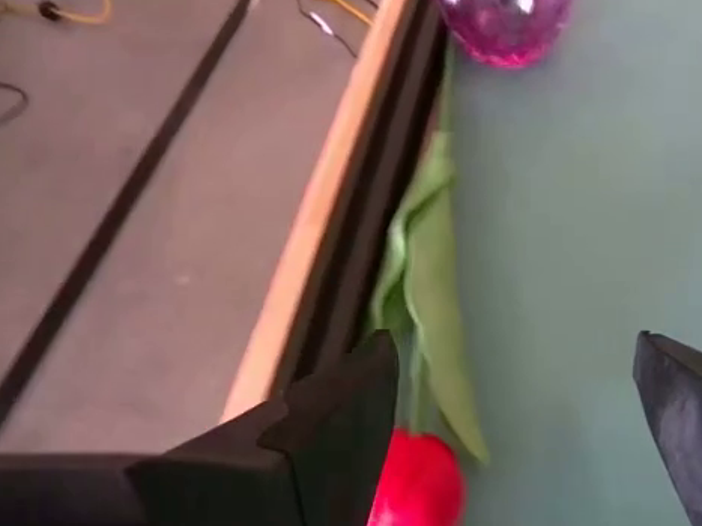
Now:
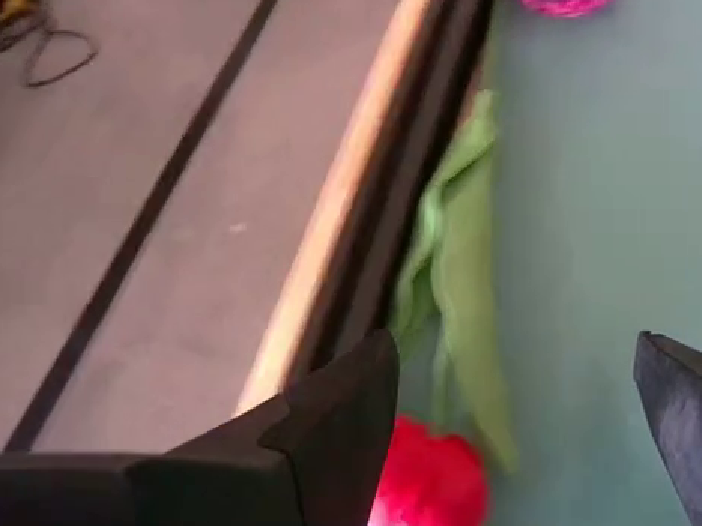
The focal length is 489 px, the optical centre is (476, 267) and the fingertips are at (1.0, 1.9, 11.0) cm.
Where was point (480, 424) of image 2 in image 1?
[453, 425]
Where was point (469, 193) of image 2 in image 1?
[432, 221]
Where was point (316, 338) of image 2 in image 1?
[294, 364]
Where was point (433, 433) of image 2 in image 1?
[410, 432]
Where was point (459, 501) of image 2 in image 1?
[440, 488]
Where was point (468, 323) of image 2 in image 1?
[437, 335]
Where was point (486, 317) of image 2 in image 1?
[453, 329]
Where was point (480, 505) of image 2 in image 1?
[459, 493]
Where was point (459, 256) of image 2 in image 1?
[425, 277]
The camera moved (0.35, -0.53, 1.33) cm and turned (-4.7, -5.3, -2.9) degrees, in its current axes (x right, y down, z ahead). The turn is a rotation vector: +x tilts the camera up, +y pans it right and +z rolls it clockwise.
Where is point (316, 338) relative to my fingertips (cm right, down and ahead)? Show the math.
In image 1: (294, 364)
Lens distortion: small
With the camera's turn undone = (294, 364) rotated by (4.7, 5.3, 2.9) degrees = (342, 313)
Shift in x = 342 - 316 = 26 px
Pixels from centre = 342 - 476 = -134 px
Depth = (focal length × move right - pixels from centre × move ahead) / shift = (489 × 0.35 - (-134) × 1.33) / 26 = (171.15 - (-178.22)) / 26 = 349.37 / 26 = 13.4 cm
Right of the camera = (x - centre x) × depth / focal length = (316 - 476) × 13.4 / 489 = -4.4 cm
Down from the camera = (y - centre y) × depth / focal length = (338 - 267) × 13.4 / 489 = 1.9 cm
Offset = (right, down, depth) - fingertips = (-4.4, 1.9, 13.4) - (1.0, 1.9, 11.0) = (-5.4, 0.0, 2.4) cm
Is that point where the fingertips would close? no
